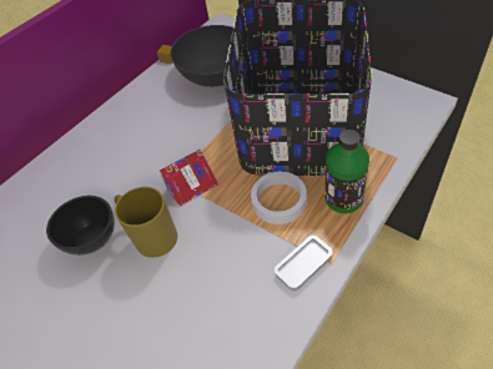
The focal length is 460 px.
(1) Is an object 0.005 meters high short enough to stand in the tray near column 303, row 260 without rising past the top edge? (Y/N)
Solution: Y
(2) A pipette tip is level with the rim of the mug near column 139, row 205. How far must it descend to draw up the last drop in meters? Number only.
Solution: 0.092
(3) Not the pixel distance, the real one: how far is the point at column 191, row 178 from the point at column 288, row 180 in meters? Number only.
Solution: 0.172
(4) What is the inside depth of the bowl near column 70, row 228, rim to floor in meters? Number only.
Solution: 0.049
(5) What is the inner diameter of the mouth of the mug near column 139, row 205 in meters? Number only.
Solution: 0.069
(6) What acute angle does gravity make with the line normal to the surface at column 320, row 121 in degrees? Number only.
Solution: 90
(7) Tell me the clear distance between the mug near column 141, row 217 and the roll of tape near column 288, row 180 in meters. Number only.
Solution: 0.133
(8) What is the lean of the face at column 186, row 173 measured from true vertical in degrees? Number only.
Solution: 43
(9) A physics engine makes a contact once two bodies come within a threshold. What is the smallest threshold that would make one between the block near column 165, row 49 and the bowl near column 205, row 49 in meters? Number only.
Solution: 0.037
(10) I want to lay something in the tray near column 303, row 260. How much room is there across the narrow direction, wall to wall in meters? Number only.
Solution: 0.039
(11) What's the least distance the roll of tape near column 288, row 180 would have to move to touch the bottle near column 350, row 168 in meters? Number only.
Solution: 0.032
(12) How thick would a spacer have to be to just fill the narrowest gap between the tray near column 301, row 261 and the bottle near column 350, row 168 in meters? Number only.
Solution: 0.066
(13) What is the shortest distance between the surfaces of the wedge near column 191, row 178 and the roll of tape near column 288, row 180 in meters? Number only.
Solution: 0.070
